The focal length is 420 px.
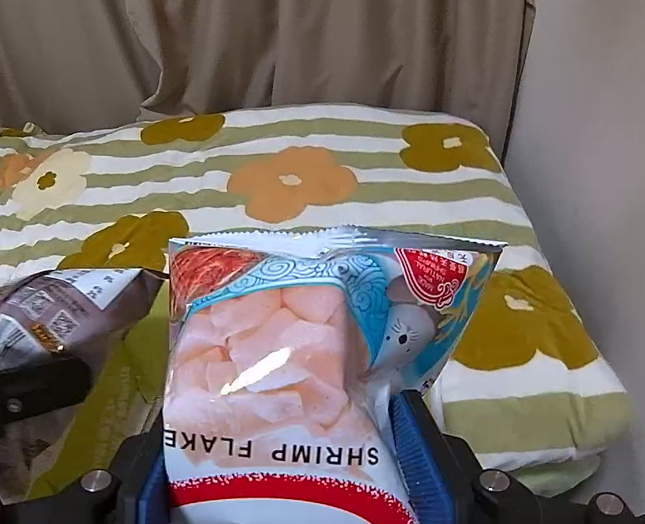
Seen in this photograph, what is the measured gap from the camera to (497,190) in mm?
845

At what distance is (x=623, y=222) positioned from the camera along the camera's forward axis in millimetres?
642

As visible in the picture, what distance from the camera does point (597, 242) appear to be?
0.740 meters

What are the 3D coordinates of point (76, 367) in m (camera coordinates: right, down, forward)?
(-0.087, 0.036, 0.126)

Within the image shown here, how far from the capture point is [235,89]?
1.292 metres

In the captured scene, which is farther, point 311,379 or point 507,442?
point 507,442

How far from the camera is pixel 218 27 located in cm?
108.7

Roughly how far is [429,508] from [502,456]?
0.460m

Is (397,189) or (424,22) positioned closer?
(397,189)

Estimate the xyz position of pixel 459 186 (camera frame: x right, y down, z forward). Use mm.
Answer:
(300, -167, 870)

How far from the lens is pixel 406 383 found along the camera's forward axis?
0.112 m

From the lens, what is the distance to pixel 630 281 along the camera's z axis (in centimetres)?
61.8

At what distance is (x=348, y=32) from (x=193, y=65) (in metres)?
0.502

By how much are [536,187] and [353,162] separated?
0.526 meters

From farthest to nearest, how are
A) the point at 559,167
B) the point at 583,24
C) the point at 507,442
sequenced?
the point at 559,167
the point at 583,24
the point at 507,442

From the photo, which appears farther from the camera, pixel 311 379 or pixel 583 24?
pixel 583 24

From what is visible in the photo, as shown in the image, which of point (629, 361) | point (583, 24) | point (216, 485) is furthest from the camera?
point (583, 24)

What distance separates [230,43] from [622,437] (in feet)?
4.424

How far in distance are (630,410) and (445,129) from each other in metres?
0.859

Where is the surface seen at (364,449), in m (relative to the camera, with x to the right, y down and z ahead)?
(0.010, 0.041, 0.084)

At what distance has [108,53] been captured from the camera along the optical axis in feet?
3.830

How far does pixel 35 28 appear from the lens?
1061mm

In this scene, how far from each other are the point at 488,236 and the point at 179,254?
0.727 meters
